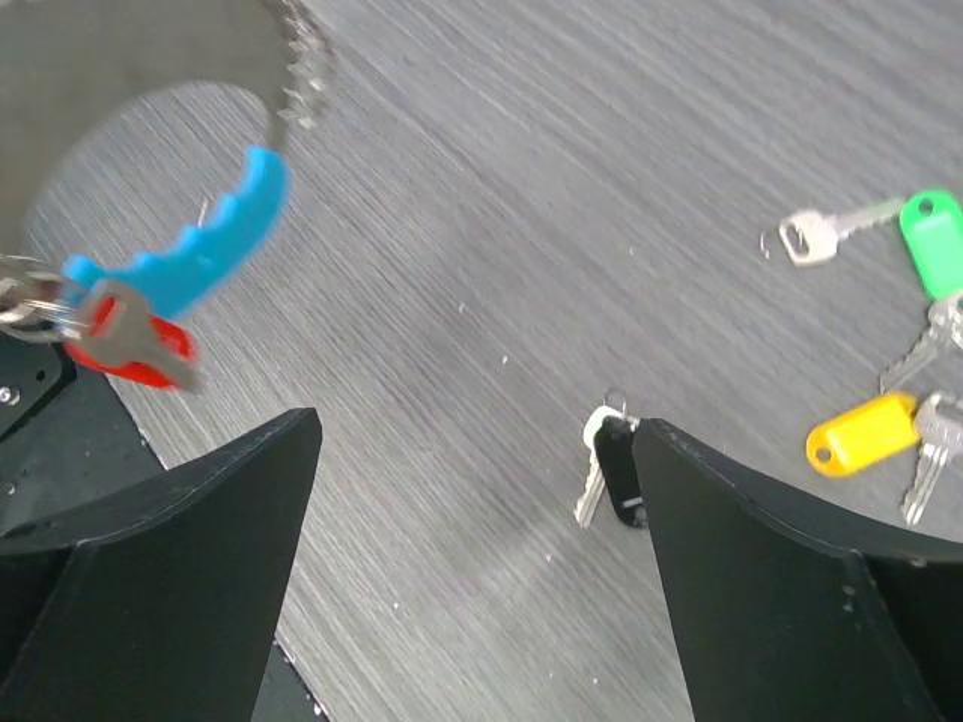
the blue-tagged key at (175, 277) depth	182 millimetres.
the blue-tagged key at (175, 277) offset left or right of the fingertips	93 millimetres left.
end effector lateral offset to the orange-tagged key at (874, 429)	160 millimetres right.
TCP lateral offset to the plain silver key at (128, 339)	94 millimetres left.
end effector advance needed to reach the orange-tagged key at (874, 429)	48 millimetres.
